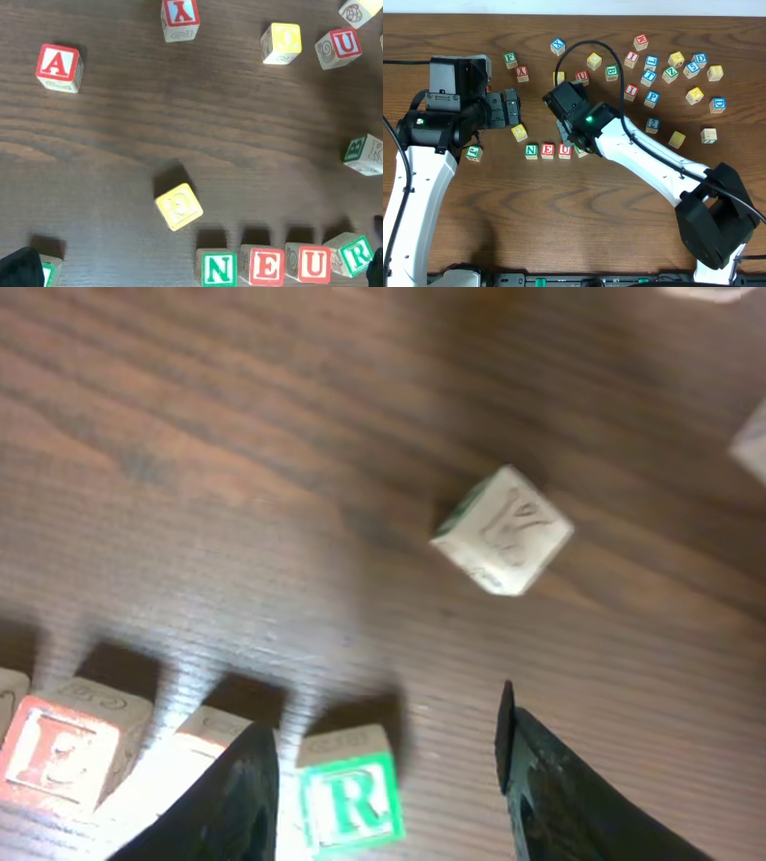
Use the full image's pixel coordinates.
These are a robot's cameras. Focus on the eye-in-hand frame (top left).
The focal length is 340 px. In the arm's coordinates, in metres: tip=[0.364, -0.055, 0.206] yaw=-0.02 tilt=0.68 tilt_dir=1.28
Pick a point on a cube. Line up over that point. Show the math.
Cube: at (58, 66)
Spot straight below the gripper: (150, 231)
Gap right in the image ≈ -0.082 m
Gap up in the image ≈ 0.134 m
Image right, in the arm's axes = (cos(yaw), sin(yaw)) = (cos(-0.02), sin(-0.02)) = (1.000, -0.020)
Image up, in the arm's axes = (-sin(yaw), cos(yaw)) = (0.020, 1.000)
Move = gap right · image right + gap up · image up = -0.082 · (1.000, -0.020) + 0.134 · (0.020, 1.000) = (-0.079, 0.136) m
Target = tip + move = (0.364, -0.055) + (-0.079, 0.136) = (0.285, 0.081) m
Length of the move = √((-0.079)² + 0.136²) = 0.157 m
Lined up before moving (within 0.02 m)? 0.157 ≥ 0.02, so no
